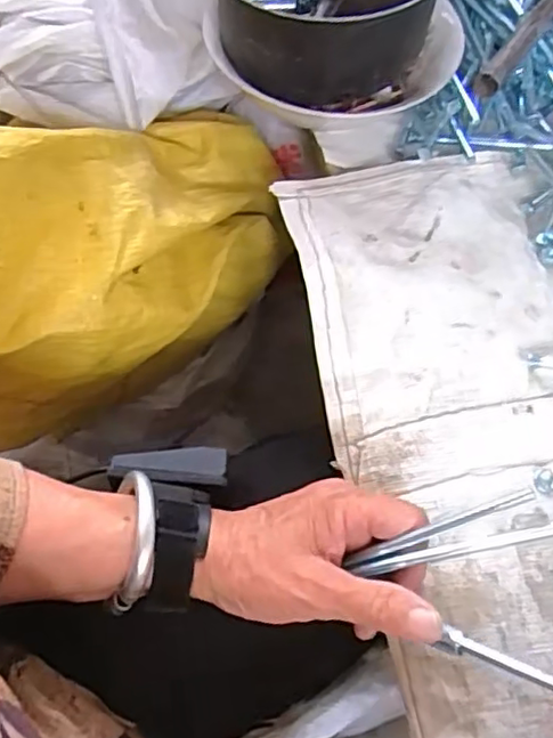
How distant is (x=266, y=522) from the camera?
0.362m

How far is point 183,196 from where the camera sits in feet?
1.775

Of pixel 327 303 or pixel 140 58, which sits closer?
pixel 327 303

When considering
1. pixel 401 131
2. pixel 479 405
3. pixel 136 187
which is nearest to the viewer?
pixel 479 405

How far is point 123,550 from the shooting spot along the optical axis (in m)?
0.349

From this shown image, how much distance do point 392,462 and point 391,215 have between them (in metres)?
0.186

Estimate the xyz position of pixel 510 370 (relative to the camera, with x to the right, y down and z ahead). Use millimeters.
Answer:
(147, -1, 447)

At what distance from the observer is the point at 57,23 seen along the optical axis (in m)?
0.521

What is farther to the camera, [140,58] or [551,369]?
[140,58]

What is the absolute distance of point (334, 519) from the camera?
1.171ft

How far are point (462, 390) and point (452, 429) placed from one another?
2.7 centimetres

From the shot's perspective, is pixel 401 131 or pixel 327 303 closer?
pixel 327 303

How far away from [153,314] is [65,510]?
0.597ft

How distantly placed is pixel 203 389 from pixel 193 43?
307 millimetres

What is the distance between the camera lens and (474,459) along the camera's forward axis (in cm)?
41.4

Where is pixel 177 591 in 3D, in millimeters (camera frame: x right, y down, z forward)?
(-52, 115, 363)

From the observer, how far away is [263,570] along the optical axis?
348mm

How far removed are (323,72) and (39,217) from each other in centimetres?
21.9

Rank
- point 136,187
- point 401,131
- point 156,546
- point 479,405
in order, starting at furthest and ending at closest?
point 401,131 → point 136,187 → point 479,405 → point 156,546

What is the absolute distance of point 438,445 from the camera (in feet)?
1.351

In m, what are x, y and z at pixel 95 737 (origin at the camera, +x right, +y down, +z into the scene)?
(-0.092, 0.184, 0.355)

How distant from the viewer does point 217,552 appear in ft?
1.160

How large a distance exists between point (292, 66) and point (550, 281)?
233 mm
